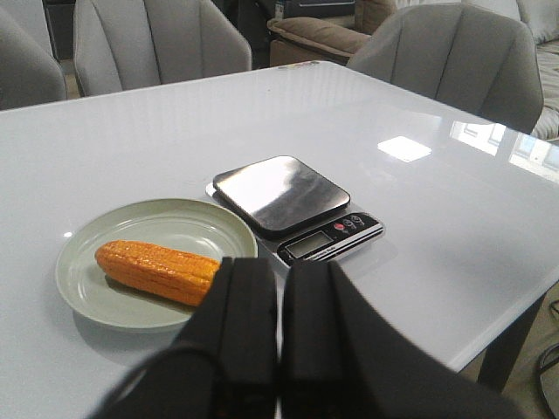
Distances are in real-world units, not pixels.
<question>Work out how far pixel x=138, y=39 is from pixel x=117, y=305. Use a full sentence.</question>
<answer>distance from pixel x=138, y=39 to pixel x=117, y=305 is roughly 0.969 m</answer>
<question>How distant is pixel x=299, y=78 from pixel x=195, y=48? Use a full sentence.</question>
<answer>The Euclidean distance from pixel x=195, y=48 to pixel x=299, y=78 measures 0.378 m.</answer>
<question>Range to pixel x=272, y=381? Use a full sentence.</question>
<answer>From the lens, pixel x=272, y=381 is about 0.072 m away.</answer>
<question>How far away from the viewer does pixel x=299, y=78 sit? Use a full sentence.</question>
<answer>In this image, the depth of pixel x=299, y=78 is roughly 1.063 m.</answer>
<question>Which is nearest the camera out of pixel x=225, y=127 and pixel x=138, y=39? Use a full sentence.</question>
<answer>Of pixel x=225, y=127 and pixel x=138, y=39, the lower depth value goes to pixel x=225, y=127.</answer>
